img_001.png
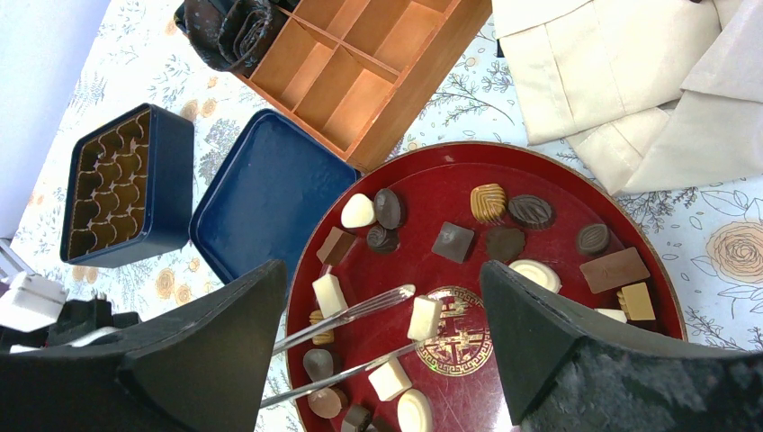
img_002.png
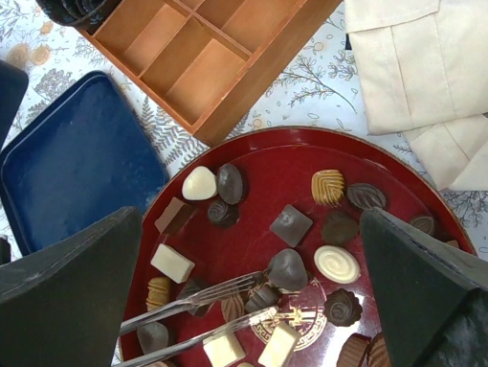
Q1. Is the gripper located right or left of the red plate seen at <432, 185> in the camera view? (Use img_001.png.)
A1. Left

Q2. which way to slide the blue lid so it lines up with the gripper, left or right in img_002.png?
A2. Right

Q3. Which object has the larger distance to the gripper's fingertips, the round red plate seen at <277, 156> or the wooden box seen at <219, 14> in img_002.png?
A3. The wooden box

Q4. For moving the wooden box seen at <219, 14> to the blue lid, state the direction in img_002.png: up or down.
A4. Down

